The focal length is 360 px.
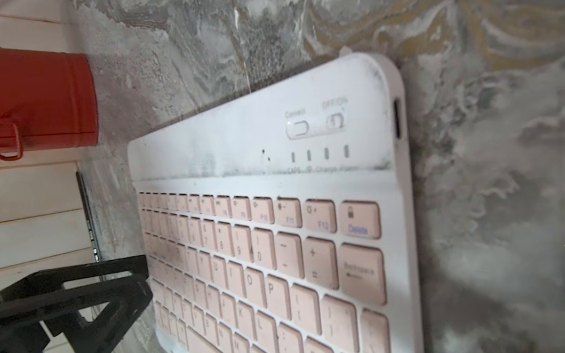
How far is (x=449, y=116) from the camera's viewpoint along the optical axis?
78mm

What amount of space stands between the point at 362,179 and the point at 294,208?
3.3 cm

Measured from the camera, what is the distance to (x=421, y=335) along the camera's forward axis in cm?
9.0

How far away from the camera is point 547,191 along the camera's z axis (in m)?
0.063

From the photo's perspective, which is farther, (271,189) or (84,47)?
(84,47)

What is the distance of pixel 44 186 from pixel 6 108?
0.768 feet

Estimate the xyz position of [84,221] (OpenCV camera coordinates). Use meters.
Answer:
(-0.290, 0.063, 0.557)

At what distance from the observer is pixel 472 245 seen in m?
0.076

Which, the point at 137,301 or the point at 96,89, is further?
the point at 96,89

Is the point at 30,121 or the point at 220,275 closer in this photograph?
the point at 220,275

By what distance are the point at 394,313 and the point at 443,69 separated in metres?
0.059

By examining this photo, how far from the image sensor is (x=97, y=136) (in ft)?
1.218

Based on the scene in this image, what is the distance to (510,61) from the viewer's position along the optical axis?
0.067m

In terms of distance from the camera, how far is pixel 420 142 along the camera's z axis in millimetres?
85

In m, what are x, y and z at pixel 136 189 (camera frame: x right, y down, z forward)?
(-0.108, 0.010, 0.280)

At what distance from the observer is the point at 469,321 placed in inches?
3.10

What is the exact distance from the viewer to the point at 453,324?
82 mm

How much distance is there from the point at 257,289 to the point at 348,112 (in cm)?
8.5

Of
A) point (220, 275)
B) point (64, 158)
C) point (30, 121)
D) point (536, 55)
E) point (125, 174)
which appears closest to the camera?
point (536, 55)

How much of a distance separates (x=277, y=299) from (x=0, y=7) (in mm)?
530

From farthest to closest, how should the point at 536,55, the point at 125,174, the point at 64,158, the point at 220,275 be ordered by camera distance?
the point at 64,158, the point at 125,174, the point at 220,275, the point at 536,55

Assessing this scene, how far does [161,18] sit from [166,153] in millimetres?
69

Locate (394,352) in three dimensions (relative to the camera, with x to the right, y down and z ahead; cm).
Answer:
(3.1, 4.6, 9.5)
